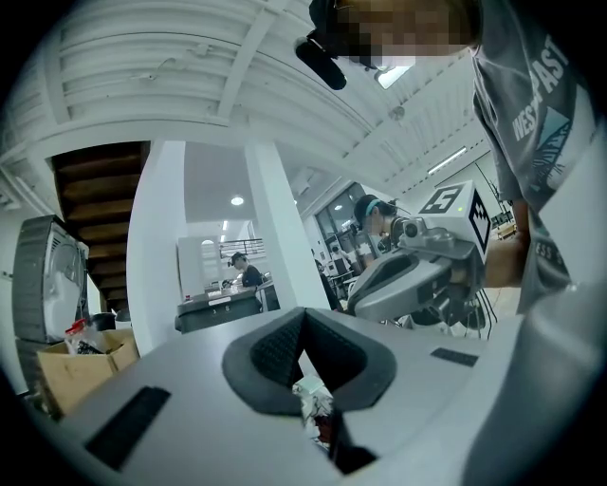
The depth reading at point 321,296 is 81 cm.
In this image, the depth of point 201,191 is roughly 274 cm.
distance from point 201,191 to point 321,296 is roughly 338 cm
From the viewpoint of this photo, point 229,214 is 387 cm away.
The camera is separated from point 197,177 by 239 cm.
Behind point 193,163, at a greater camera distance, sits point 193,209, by 99 cm.
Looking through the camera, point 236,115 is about 108 cm away.
